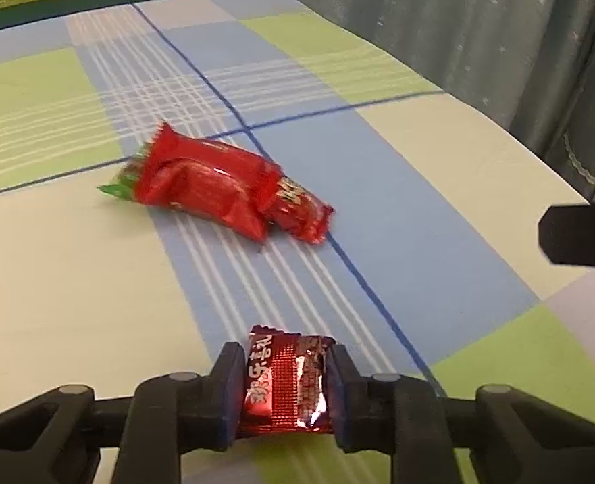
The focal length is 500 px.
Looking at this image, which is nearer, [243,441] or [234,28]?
[243,441]

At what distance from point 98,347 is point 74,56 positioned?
0.268 metres

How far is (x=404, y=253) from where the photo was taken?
232mm

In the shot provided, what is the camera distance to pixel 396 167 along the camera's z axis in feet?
0.924

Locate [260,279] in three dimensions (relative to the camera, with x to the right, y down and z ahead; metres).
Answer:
(-0.016, 0.016, 0.211)

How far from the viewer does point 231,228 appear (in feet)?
0.727

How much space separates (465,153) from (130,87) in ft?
0.734

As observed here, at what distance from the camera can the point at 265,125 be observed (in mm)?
296

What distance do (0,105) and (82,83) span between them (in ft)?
0.197

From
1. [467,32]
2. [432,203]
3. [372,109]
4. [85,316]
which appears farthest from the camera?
[467,32]

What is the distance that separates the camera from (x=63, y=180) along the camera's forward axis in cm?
24.1

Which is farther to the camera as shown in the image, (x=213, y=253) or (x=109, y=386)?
(x=213, y=253)

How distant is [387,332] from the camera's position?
0.651 ft

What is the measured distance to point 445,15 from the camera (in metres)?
0.954

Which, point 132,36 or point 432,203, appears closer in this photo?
point 432,203

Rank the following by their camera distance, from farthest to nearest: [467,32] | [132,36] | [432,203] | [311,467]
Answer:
[467,32] → [132,36] → [432,203] → [311,467]

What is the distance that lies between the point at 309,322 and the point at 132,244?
0.282ft

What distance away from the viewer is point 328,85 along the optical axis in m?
0.342

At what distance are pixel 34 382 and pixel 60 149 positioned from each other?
0.148 metres

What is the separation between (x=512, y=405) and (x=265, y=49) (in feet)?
1.147

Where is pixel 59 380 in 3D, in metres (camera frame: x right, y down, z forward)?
(-0.086, 0.050, 0.164)

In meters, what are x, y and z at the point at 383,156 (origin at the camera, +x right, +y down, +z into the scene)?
(0.050, -0.049, 0.288)

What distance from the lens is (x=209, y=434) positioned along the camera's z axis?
9.3cm
